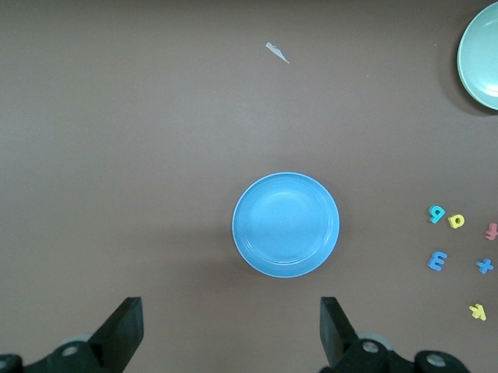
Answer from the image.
is it lined up with the blue plate at (285,214) within 3 centimetres or not
A. No
B. Yes
A
Would moving the gripper 29 centimetres in its pointing direction leave it still before the blue plate at (285,214)?
A. Yes
B. No
A
